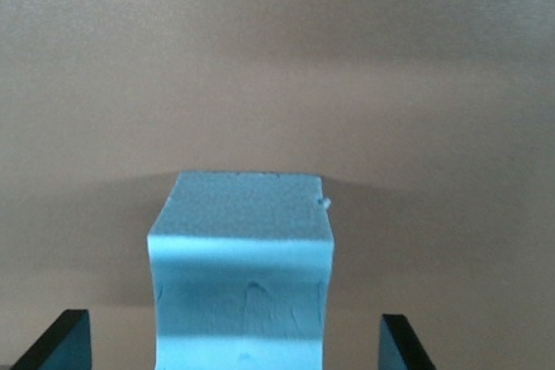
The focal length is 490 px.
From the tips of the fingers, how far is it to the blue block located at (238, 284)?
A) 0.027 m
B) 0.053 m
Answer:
A
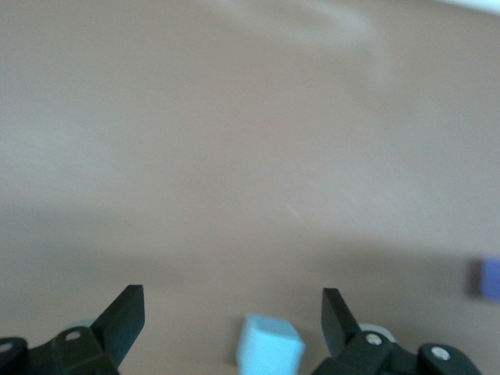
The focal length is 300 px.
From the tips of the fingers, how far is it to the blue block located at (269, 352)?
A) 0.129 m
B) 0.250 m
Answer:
B
